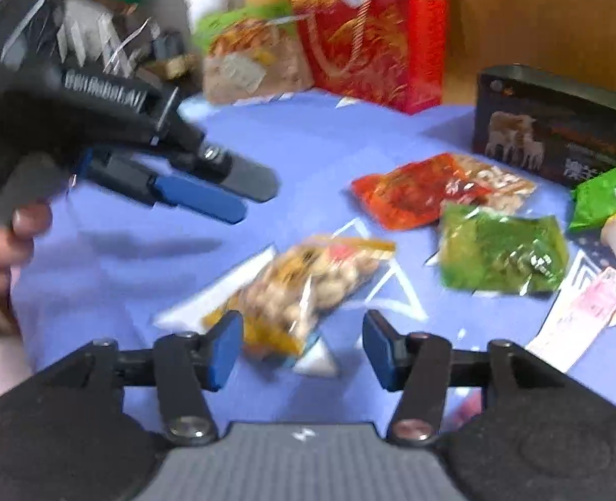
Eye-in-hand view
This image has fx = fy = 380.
farther one between the green pea packet at (503, 249) and pixel (126, 228) - Pixel (126, 228)
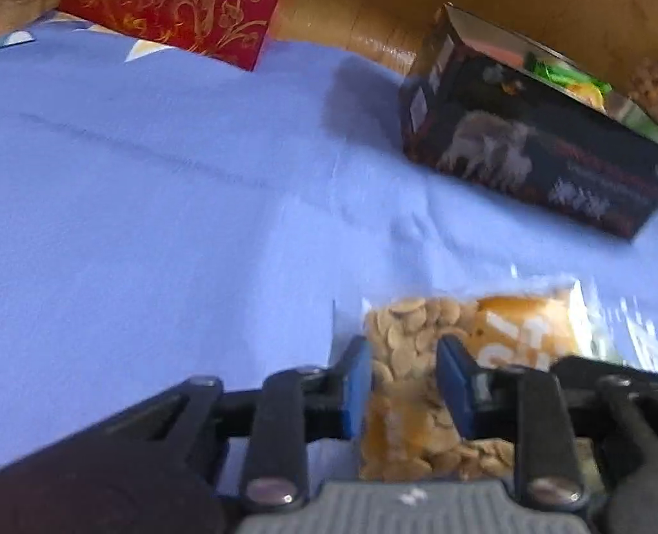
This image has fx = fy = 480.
farther one between pixel (346, 268) and pixel (179, 413) - Pixel (346, 268)
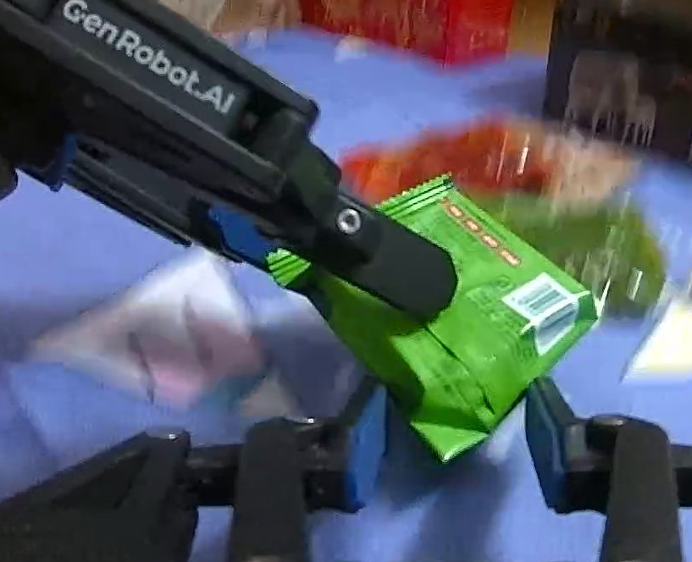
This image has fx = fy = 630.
farther one between the packet at (470, 325) and pixel (324, 211) - The packet at (470, 325)
